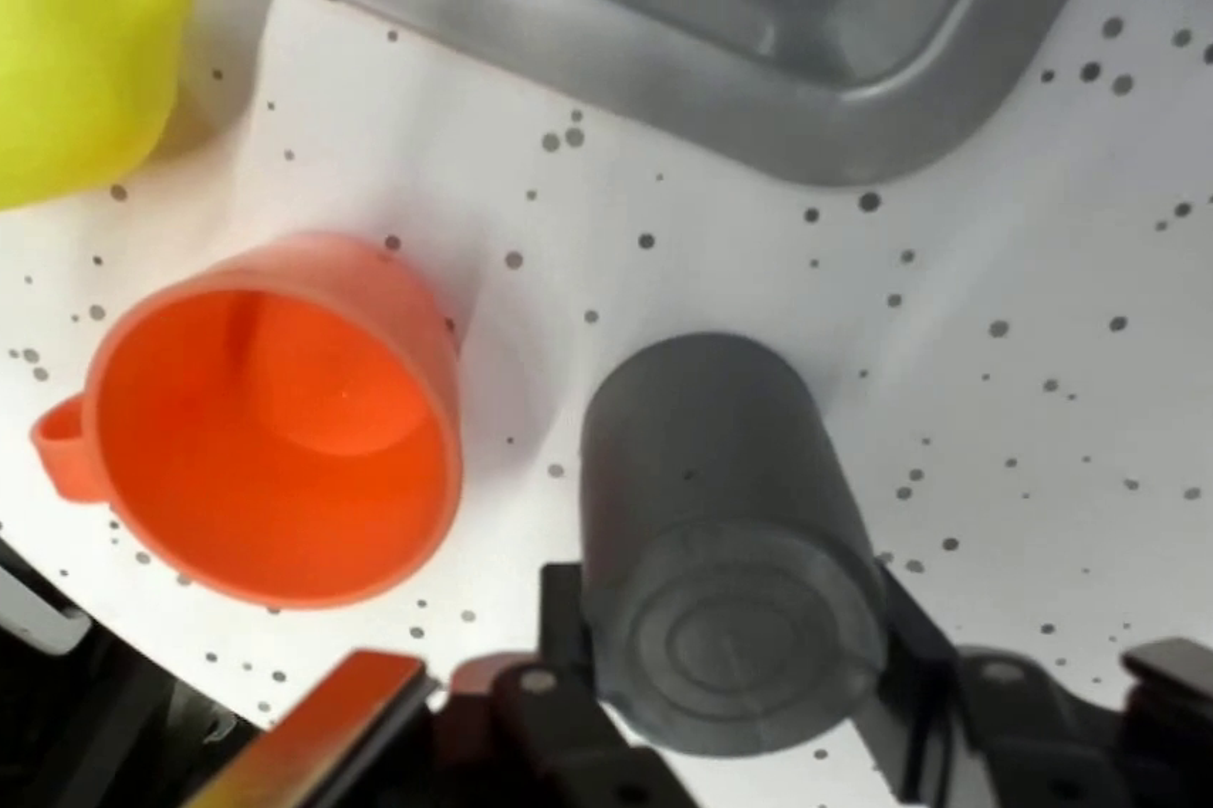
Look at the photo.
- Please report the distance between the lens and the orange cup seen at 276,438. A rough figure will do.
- The orange cup seen at 276,438 sits about 0.19 m away.
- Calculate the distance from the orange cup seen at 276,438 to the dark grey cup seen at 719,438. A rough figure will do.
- Just about 0.09 m.
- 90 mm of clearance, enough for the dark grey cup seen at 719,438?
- Yes.
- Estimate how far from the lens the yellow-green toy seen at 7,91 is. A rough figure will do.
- 0.14 m, roughly.
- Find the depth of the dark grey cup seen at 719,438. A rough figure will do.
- 0.15 m.
